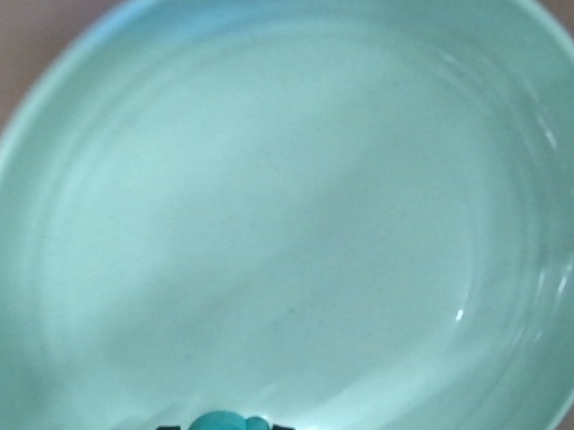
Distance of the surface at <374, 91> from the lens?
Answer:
Looking through the camera, the surface at <374, 91> is about 169 millimetres away.
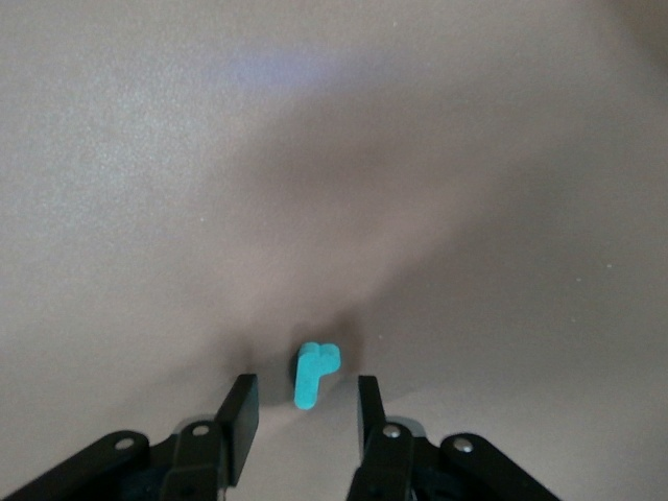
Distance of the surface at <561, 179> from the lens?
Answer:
Looking through the camera, the surface at <561, 179> is about 149 millimetres away.
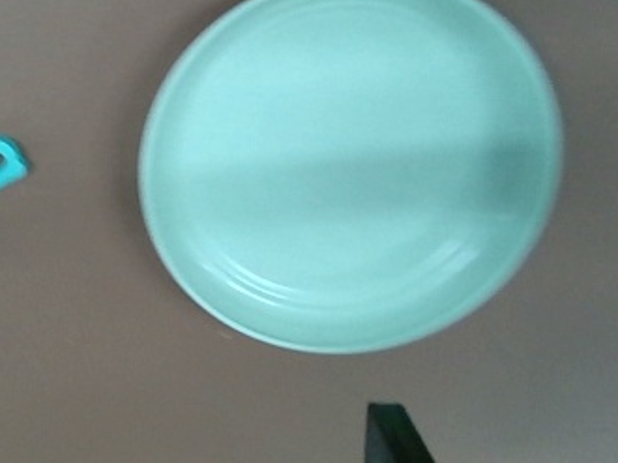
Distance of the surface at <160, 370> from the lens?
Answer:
Looking through the camera, the surface at <160, 370> is about 426 millimetres away.
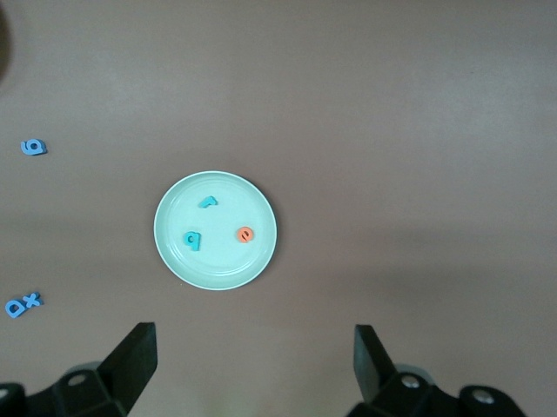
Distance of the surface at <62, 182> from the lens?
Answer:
Looking through the camera, the surface at <62, 182> is about 557 millimetres away.
